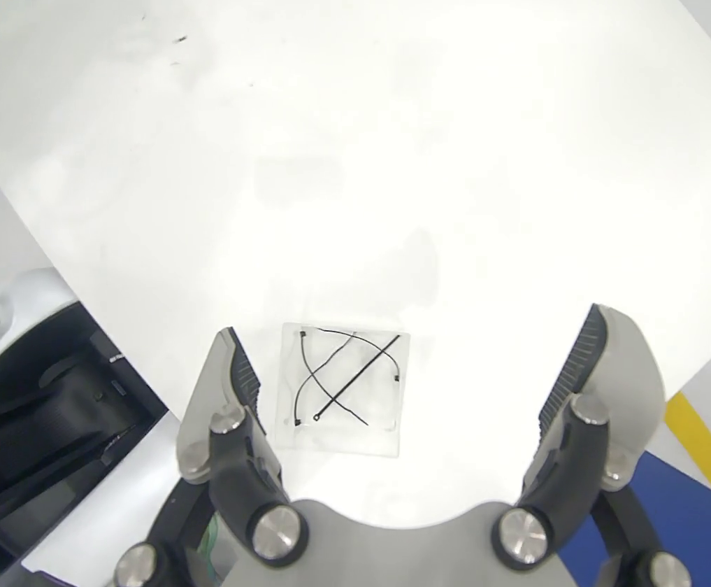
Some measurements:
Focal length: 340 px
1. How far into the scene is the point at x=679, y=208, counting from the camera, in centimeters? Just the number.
25
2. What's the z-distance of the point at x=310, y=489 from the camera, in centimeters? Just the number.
28
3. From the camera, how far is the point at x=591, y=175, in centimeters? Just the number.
26
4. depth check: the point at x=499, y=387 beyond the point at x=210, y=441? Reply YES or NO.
YES
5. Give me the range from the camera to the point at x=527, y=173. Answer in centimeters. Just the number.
27
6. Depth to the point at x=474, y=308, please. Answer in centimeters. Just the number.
27
